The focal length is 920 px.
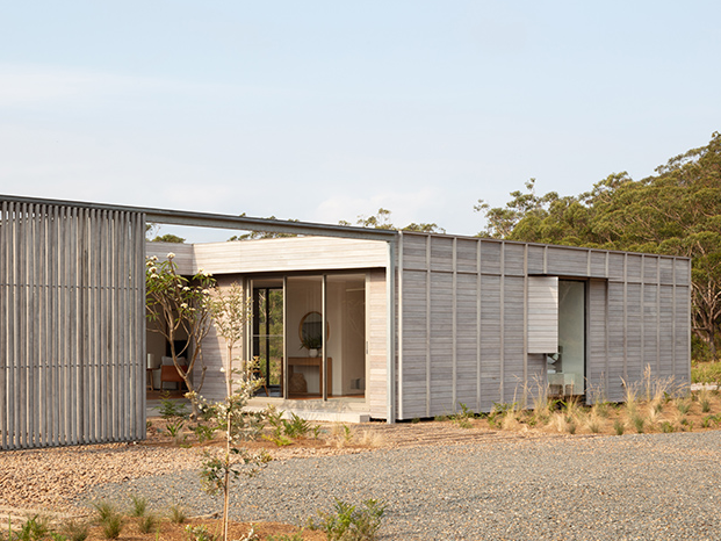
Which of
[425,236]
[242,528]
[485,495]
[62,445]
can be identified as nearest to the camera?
[242,528]

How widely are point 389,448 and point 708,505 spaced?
12.8ft

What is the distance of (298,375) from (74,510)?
843 cm

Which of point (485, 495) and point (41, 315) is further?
point (41, 315)

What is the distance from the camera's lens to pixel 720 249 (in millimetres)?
27903

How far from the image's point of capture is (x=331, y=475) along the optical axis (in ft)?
24.1

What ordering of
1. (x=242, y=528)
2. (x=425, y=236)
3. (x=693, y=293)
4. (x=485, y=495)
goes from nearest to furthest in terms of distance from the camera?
(x=242, y=528), (x=485, y=495), (x=425, y=236), (x=693, y=293)

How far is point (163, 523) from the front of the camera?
5404 millimetres

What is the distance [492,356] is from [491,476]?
618cm

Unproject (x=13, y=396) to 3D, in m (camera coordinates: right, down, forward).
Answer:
(-3.29, 1.19, 8.71)

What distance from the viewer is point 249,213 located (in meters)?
35.4

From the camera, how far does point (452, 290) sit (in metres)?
12.8

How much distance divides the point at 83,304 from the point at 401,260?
4.45 meters

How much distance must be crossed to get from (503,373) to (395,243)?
2.76 m

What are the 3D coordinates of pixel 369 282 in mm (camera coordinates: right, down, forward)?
(131, 172, 12931)

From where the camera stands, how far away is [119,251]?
957 centimetres

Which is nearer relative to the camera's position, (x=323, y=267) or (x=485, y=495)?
(x=485, y=495)

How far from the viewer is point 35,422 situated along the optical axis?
8841 mm

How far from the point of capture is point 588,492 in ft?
20.8

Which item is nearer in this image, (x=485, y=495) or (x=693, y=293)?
(x=485, y=495)

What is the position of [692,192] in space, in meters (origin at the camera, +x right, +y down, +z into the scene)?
(11.51, -2.72, 31.73)

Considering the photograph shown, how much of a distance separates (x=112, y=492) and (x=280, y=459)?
83.8 inches

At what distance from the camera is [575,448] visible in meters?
9.13
